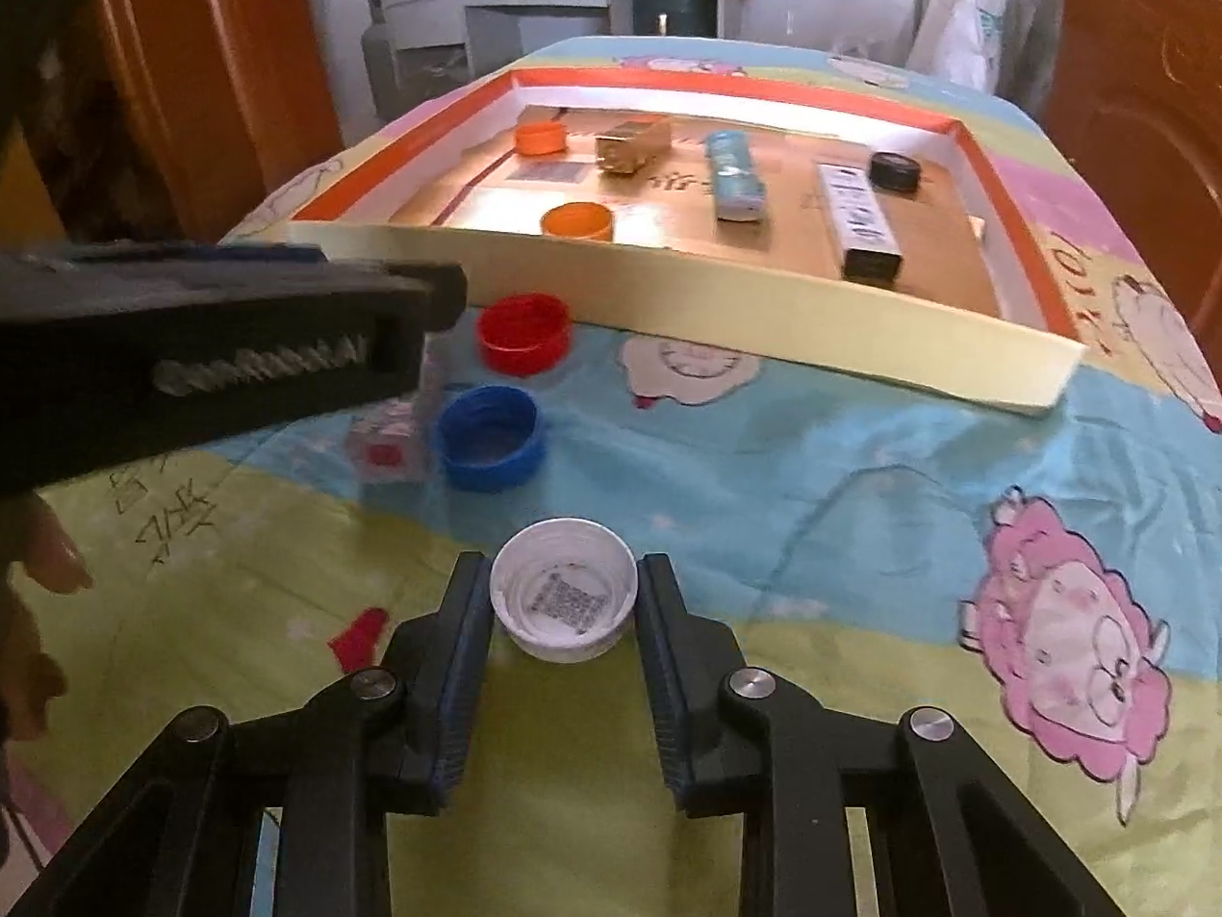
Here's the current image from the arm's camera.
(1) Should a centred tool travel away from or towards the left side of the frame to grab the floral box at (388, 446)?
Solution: towards
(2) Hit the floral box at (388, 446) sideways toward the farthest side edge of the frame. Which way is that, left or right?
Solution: right
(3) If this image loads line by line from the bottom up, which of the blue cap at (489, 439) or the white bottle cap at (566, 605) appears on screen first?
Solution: the white bottle cap
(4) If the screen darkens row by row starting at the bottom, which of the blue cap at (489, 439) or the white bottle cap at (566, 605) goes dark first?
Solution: the white bottle cap
